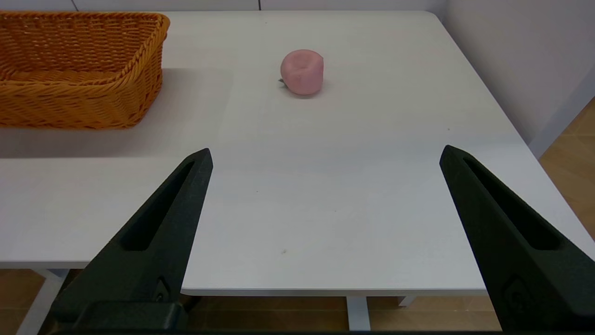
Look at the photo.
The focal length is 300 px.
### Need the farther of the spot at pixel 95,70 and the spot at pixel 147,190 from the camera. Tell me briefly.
The spot at pixel 95,70 is deeper.

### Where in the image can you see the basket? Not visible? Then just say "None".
93,98

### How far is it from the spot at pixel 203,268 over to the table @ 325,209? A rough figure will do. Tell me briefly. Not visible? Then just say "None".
It comes to 13 cm.

